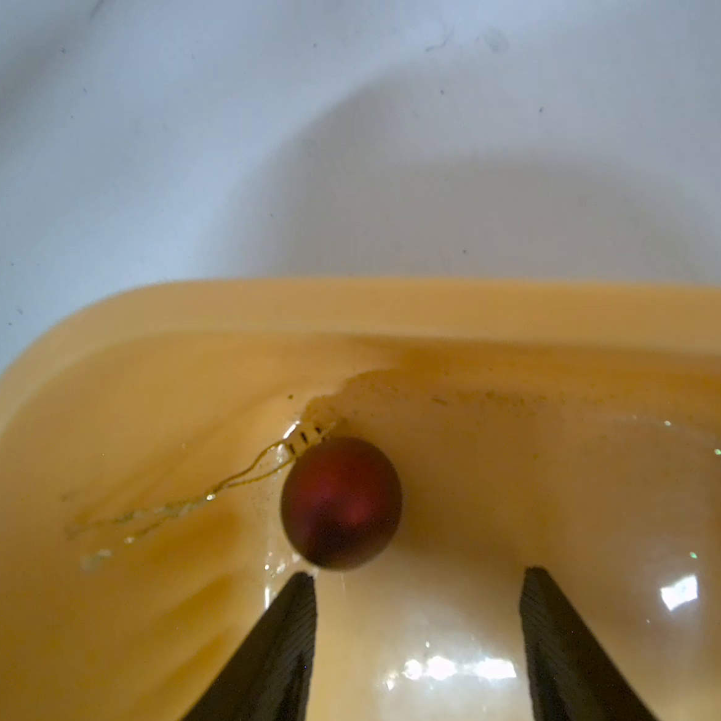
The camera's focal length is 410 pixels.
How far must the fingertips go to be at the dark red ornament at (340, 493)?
The gap is 3 cm.
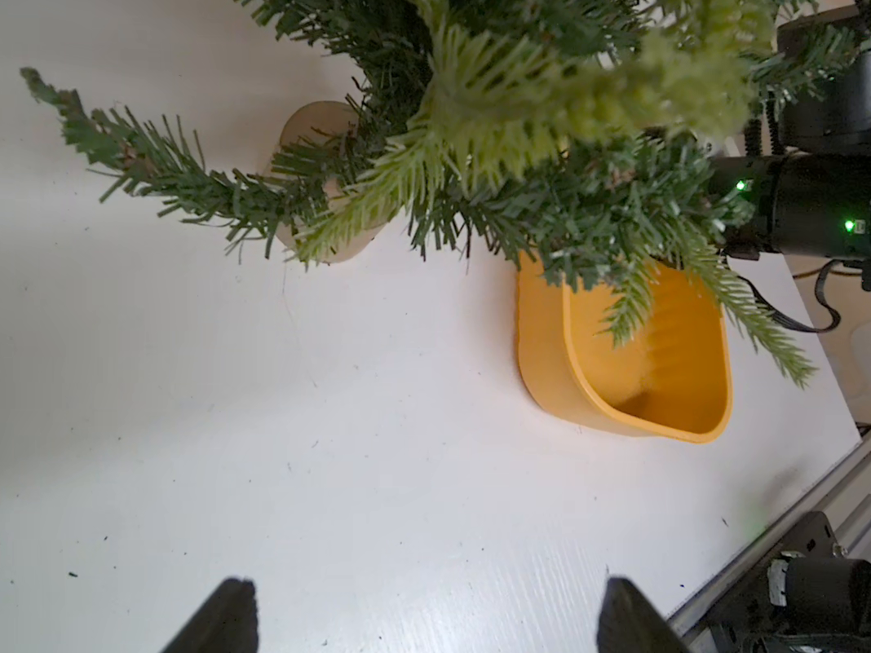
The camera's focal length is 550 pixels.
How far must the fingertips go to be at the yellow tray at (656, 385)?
The gap is 39 cm.
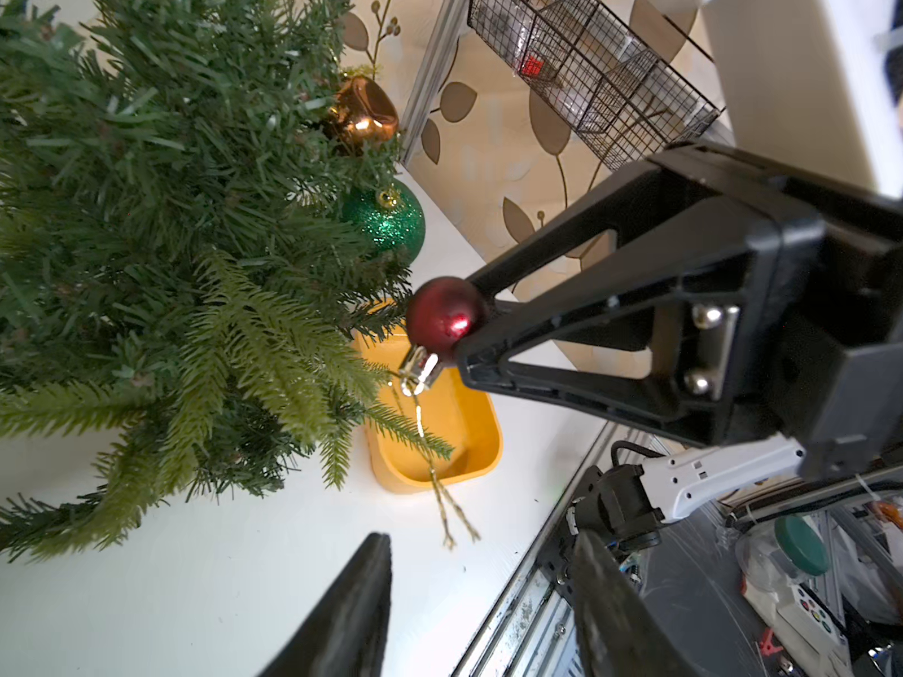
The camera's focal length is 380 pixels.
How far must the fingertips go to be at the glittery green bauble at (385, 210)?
The gap is 17 cm.
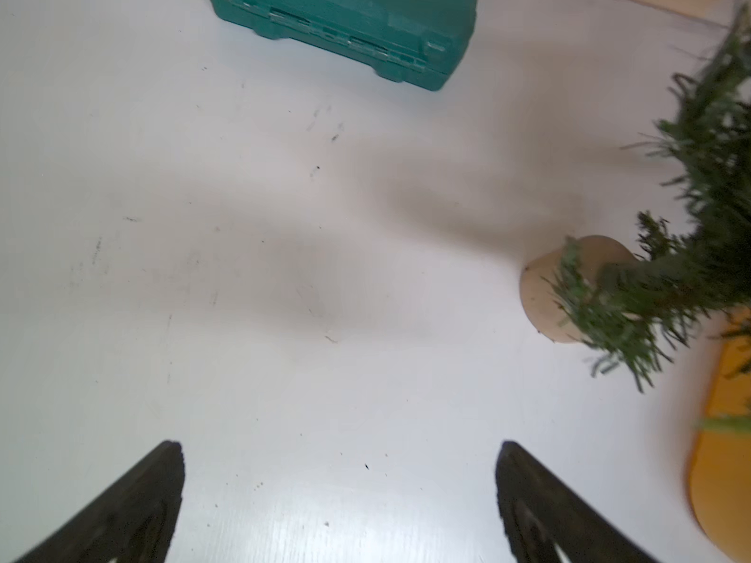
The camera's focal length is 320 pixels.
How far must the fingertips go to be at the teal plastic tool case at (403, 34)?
The gap is 31 cm.
